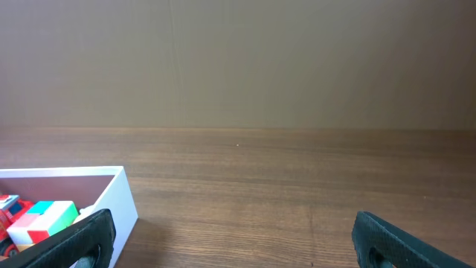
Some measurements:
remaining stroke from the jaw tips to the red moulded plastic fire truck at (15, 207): 17cm
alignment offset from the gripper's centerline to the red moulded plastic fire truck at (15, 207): left 28cm / down 14cm
